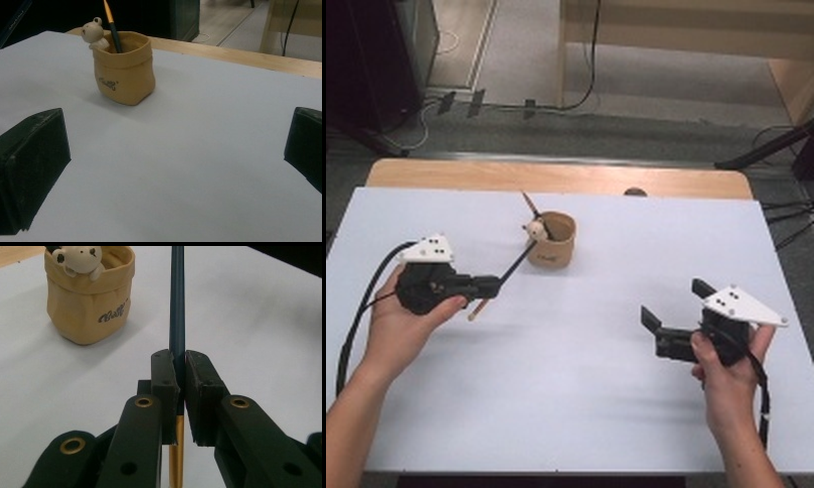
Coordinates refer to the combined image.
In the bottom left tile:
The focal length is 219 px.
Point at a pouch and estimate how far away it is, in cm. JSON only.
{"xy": [88, 302], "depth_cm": 18.5}
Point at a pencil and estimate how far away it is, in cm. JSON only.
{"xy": [176, 302], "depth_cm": 10.8}
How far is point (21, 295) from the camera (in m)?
0.250
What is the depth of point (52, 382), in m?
0.191
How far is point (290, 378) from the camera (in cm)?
25.6
